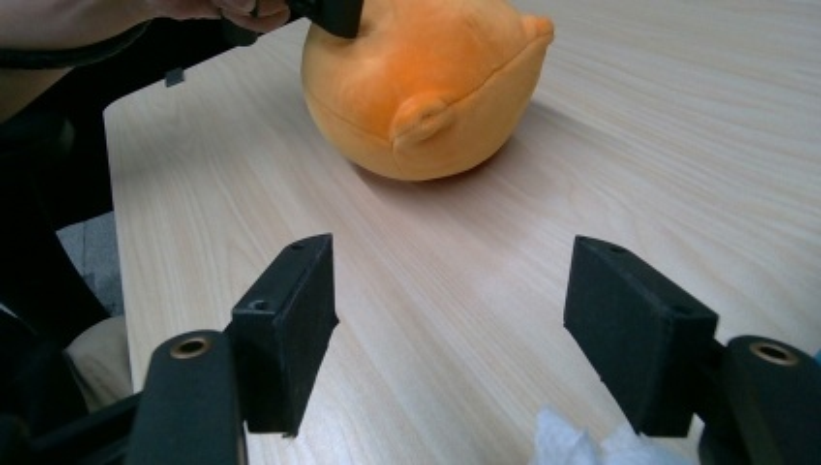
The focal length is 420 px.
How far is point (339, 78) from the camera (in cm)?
21.4
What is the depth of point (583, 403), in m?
0.16
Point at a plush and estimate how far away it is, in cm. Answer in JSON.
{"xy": [417, 88], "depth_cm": 20.4}
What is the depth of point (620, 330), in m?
0.08
